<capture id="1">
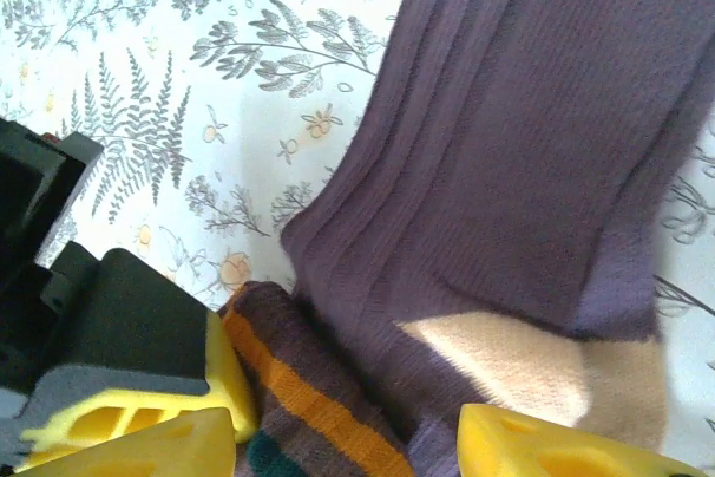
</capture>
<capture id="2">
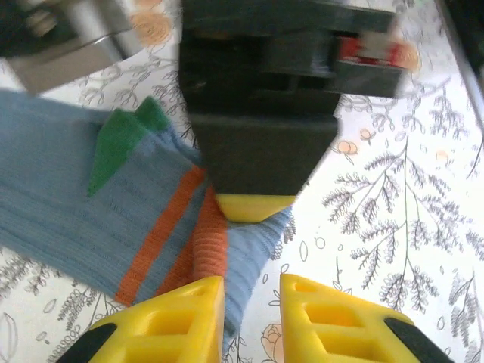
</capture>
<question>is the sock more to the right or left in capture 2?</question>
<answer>Left.</answer>
